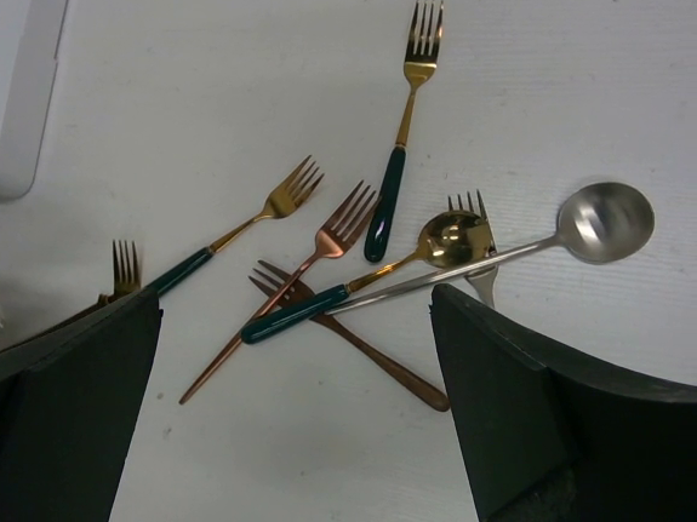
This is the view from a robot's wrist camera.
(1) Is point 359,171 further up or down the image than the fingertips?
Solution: Up
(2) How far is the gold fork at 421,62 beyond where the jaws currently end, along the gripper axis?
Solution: 9.5in
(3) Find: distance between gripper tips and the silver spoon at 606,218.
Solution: 9.1in
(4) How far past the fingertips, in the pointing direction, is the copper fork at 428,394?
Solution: 1.5in
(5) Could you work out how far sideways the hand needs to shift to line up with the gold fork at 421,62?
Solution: Right by 3.4in
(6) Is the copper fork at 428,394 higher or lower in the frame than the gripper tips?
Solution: Lower
